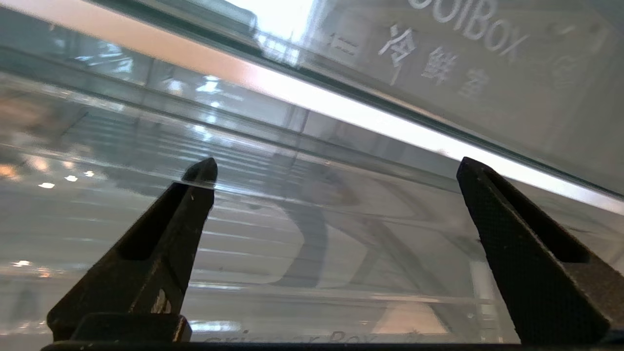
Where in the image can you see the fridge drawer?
[317,254]

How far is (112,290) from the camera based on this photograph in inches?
2.56
